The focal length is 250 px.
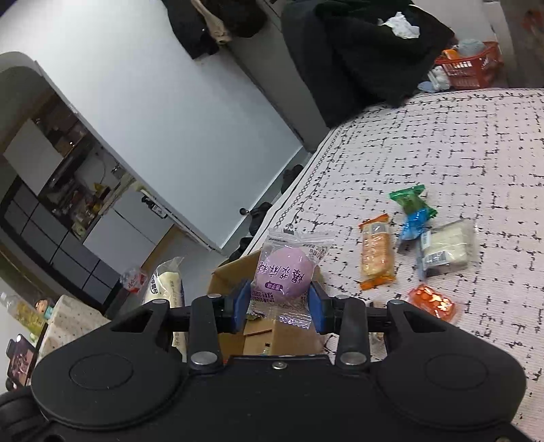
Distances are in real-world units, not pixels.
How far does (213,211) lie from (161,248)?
4.151 ft

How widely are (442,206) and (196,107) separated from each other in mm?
1370

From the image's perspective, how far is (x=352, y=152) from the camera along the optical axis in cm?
52.6

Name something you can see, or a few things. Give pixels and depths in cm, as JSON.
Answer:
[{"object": "mochi wrapper", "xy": [289, 272], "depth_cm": 13.4}, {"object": "bed cover", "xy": [442, 163], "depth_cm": 33.6}]

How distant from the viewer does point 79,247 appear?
2.25 metres

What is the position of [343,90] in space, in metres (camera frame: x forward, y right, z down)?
(0.551, 0.158, -0.328)

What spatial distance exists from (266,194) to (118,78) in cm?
116.9

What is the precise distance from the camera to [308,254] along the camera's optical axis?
0.14 meters

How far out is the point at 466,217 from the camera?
257mm

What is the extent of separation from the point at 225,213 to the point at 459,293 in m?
1.38

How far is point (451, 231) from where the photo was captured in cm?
24.4

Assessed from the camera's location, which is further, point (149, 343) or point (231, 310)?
point (231, 310)

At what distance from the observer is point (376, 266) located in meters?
0.30

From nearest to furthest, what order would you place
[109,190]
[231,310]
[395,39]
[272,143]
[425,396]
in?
[425,396]
[231,310]
[395,39]
[272,143]
[109,190]

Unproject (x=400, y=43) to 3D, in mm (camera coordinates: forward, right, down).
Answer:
(476, 312, -464)

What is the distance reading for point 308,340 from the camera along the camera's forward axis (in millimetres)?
253

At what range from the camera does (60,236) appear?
2097 millimetres

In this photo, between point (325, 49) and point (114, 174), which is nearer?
point (325, 49)
